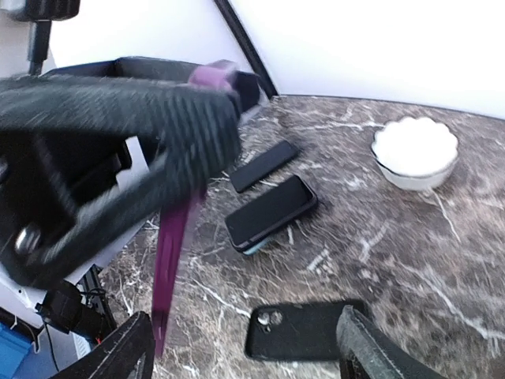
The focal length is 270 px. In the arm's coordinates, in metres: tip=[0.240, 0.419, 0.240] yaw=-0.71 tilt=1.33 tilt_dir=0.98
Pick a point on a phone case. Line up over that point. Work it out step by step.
Phone case: at (286, 332)
Going straight down, the gripper lands at: (246, 327)
Offset right in the image ≈ -0.054 m (measured in the arm's xy plane; from this camera angle, the point appears right of the landing spot)
Offset up in the image ≈ 0.077 m
Image right, in the arm's axes = (cos(yaw), sin(yaw)) = (cos(-0.71), sin(-0.71)) = (0.758, -0.652)
Image up, in the arm's axes = (-sin(yaw), cos(yaw)) = (0.652, 0.758)
Move = offset right × image right + offset up × image up = -0.054 × (0.758, -0.652) + 0.077 × (0.652, 0.758) = (0.009, 0.094) m
New position = tip + move = (0.240, 0.419) + (0.009, 0.094) = (0.249, 0.513) m
Length of the move = √(0.009² + 0.094²) = 0.094 m
Lined up already (within 0.02 m)? 0.094 ≥ 0.02, so no
